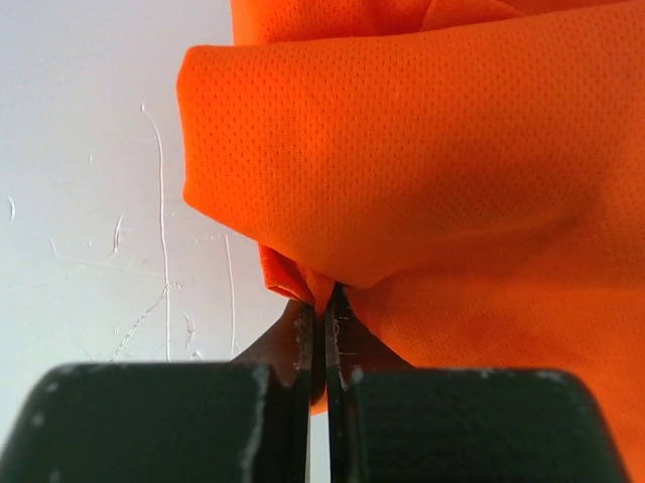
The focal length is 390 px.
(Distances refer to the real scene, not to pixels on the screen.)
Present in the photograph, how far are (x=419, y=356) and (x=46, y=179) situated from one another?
16.4 cm

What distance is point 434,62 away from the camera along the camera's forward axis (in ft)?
0.31

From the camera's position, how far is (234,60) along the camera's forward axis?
95 millimetres

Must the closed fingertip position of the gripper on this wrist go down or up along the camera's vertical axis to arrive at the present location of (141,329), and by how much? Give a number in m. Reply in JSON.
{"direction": "down", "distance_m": 0.030}

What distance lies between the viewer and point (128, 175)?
172 millimetres

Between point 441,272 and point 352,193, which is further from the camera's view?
point 441,272

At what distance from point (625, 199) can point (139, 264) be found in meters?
0.19

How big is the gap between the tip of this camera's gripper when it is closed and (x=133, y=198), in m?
0.10

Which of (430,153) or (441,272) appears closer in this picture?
(430,153)

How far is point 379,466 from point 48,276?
186mm

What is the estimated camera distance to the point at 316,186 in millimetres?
97

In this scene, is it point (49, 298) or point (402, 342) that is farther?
point (49, 298)

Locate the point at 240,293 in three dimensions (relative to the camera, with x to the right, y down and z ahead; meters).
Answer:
(-0.047, 0.033, 0.221)

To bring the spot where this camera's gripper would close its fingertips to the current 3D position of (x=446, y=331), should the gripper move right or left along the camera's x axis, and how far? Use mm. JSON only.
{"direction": "right", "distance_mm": 47}

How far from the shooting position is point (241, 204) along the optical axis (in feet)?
0.33

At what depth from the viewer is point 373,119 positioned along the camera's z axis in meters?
0.09

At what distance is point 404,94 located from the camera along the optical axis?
94 mm

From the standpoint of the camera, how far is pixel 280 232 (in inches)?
4.07

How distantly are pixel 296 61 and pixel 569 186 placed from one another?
0.260 feet

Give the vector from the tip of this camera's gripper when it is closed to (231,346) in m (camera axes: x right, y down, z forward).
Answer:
(-0.052, 0.048, 0.079)

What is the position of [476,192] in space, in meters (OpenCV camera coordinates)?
(0.041, -0.012, 0.102)

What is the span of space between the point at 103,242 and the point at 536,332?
0.601ft

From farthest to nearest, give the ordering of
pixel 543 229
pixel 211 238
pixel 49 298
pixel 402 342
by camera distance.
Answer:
pixel 211 238
pixel 49 298
pixel 402 342
pixel 543 229

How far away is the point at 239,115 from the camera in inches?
3.72

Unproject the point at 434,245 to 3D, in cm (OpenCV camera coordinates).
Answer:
(3.4, 0.3, 11.5)

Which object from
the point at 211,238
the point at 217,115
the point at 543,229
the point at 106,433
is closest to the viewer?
the point at 106,433

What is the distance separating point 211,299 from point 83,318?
6.1 cm
